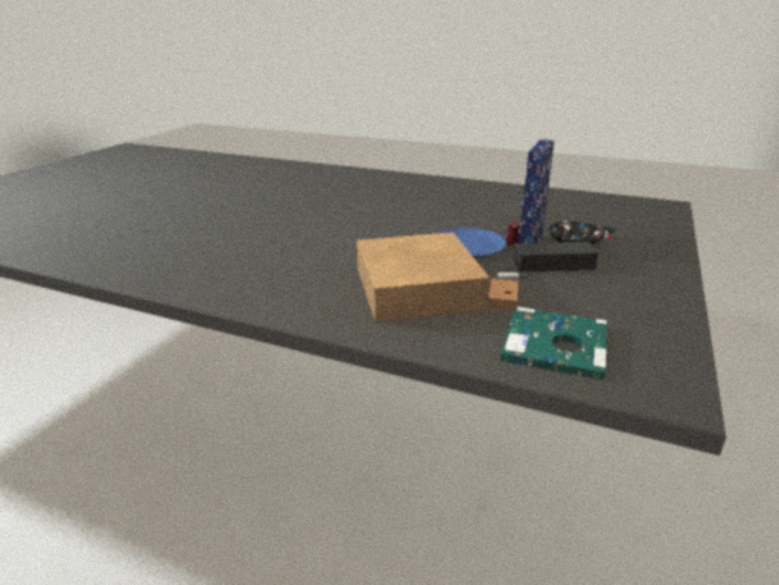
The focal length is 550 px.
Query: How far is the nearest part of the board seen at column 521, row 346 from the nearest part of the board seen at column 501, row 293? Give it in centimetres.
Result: 0.9cm
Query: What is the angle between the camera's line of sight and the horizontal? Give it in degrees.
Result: 28 deg
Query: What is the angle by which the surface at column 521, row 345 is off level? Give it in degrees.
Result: 0 deg
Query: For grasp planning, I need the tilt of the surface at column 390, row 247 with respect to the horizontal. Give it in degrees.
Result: 0 deg
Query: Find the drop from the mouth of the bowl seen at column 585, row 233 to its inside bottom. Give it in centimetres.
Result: 2.2cm
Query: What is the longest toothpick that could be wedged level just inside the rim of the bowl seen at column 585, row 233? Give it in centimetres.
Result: 10.2cm
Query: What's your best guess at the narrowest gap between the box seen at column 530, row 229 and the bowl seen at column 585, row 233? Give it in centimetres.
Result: 1.0cm
